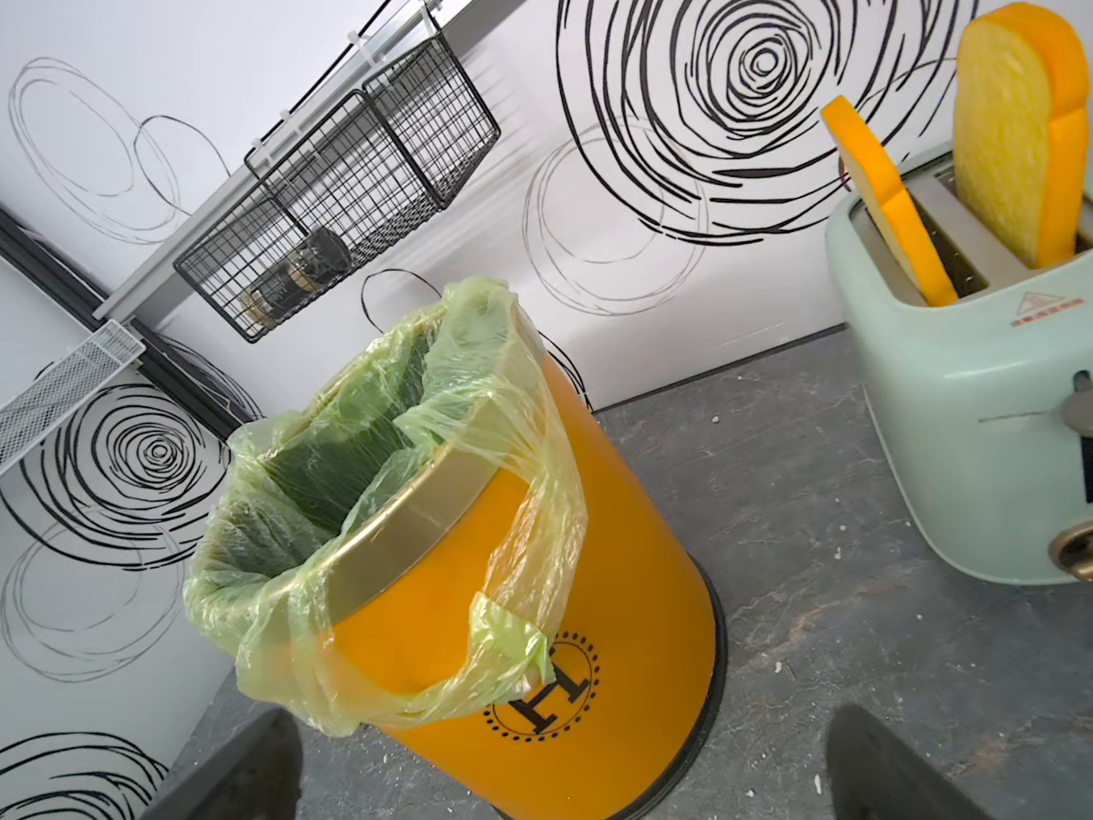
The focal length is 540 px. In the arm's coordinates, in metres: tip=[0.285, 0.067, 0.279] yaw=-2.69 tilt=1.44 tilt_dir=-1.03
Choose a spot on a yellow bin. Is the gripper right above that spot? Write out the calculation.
Yellow bin: pixel (562, 595)
Where the gripper would land: below the image
Offset right in the image ~ -0.058 m
Offset up in the image ~ 0.106 m
Image right, in the arm's axes = (cos(yaw), sin(yaw)) = (cos(-2.69), sin(-2.69)) = (-0.900, -0.436)
Image up, in the arm's axes = (-sin(yaw), cos(yaw)) = (0.436, -0.900)
Move = offset right * image right + offset up * image up = -0.058 * (-0.900, -0.436) + 0.106 * (0.436, -0.900) = (0.098, -0.070) m
New position = tip + move = (0.285, 0.067) + (0.098, -0.070) = (0.383, -0.003) m
Distance to move = sqrt(0.098**2 + (-0.070)**2) = 0.120 m
Lined up (within 0.02 m)? 0.120 >= 0.02, so no
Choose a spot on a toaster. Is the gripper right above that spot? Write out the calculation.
Toaster: pixel (1023, 446)
Where the gripper would land: below the image
Offset right in the image ~ 0.144 m
Offset up in the image ~ 0.147 m
Image right, in the arm's axes = (cos(yaw), sin(yaw)) = (cos(-2.69), sin(-2.69)) = (-0.900, -0.436)
Image up, in the arm's axes = (-sin(yaw), cos(yaw)) = (0.436, -0.900)
Move = offset right * image right + offset up * image up = 0.144 * (-0.900, -0.436) + 0.147 * (0.436, -0.900) = (-0.066, -0.195) m
New position = tip + move = (0.285, 0.067) + (-0.066, -0.195) = (0.219, -0.128) m
Distance to move = sqrt((-0.066)**2 + (-0.195)**2) = 0.206 m
Lined up (within 0.02 m)? 0.206 >= 0.02, so no
